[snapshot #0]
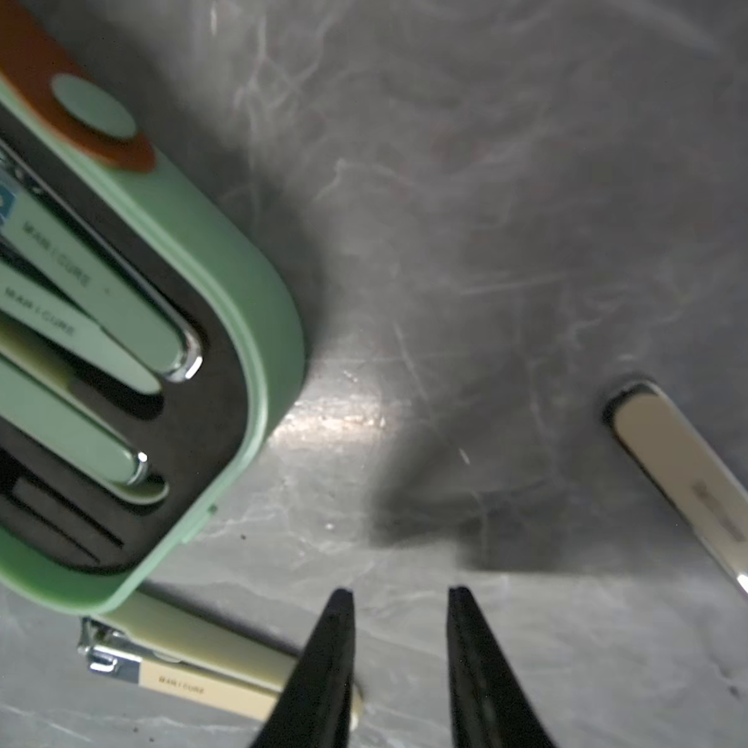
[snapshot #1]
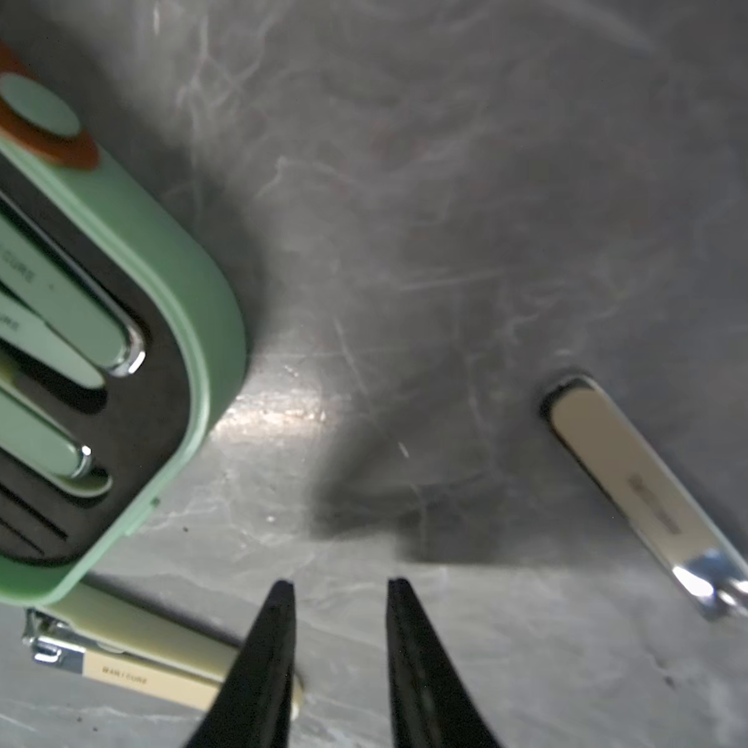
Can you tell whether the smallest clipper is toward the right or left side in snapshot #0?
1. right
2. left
1

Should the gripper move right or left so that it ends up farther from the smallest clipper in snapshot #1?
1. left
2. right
1

